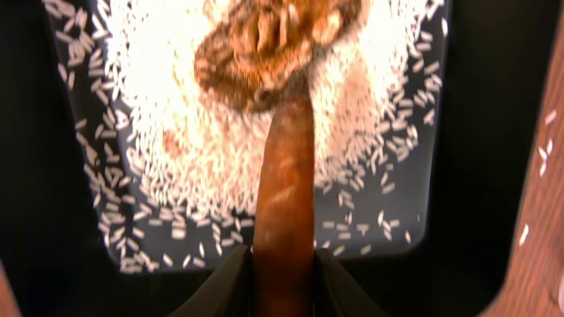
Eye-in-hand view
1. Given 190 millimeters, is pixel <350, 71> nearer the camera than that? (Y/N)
Y.
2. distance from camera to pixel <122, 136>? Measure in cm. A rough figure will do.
13 centimeters.
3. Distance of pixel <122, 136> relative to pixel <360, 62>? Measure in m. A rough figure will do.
0.11 meters.
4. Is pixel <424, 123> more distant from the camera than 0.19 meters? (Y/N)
N.
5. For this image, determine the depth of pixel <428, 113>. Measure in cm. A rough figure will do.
13 centimeters.
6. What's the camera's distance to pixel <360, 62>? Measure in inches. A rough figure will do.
5 inches.
